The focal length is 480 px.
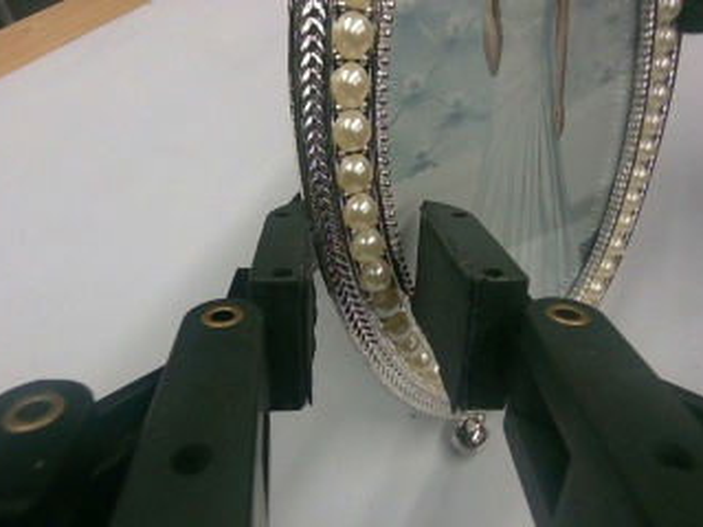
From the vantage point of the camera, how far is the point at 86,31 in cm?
35.5

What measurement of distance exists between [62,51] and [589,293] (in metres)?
0.34

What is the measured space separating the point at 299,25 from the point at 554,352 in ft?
0.23

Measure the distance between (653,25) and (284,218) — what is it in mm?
117

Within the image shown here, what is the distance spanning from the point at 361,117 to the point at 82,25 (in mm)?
378

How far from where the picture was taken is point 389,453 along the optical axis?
0.16 m

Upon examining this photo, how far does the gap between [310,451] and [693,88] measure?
33.2 cm

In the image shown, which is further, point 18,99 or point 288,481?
point 18,99

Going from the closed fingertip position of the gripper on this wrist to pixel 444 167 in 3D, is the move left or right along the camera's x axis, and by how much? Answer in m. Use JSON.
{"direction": "right", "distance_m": 0.021}

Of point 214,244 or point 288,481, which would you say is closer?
point 288,481

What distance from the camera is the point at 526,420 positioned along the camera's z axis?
0.08 meters

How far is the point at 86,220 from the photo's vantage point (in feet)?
0.70

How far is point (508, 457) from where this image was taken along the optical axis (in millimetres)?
157

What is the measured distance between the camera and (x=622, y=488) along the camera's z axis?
4.9 centimetres

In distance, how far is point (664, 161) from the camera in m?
0.26

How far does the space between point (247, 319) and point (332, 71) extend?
0.05 metres

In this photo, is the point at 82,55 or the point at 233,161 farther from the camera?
the point at 82,55

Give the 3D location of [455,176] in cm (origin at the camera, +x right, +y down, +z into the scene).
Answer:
(2.6, -2.2, 12.0)

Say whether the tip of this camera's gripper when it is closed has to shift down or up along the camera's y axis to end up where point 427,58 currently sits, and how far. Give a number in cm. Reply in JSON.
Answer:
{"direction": "up", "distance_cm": 3.9}

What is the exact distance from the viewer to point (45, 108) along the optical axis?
264 mm

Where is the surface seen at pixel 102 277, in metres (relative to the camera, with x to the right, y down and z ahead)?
(-0.103, 0.006, 0.193)

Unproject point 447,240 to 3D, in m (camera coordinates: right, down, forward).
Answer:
(0.018, -0.004, 0.091)

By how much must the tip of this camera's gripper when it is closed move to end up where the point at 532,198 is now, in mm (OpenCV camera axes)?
(50, -14, 30)

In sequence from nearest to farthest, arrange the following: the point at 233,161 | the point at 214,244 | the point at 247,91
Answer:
the point at 214,244
the point at 233,161
the point at 247,91

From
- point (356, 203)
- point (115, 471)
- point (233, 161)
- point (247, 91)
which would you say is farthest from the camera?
point (247, 91)

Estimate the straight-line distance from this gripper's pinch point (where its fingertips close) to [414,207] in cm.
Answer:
1.8

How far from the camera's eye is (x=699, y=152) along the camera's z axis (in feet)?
0.88
